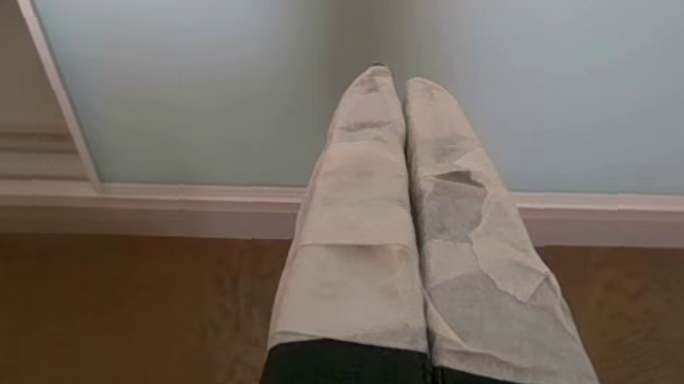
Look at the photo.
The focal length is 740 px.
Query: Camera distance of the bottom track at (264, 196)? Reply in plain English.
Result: That's 87 cm.
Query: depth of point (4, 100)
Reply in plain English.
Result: 94 cm or so.
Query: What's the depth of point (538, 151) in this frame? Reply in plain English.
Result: Approximately 81 cm.
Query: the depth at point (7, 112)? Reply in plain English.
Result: Maybe 92 cm.
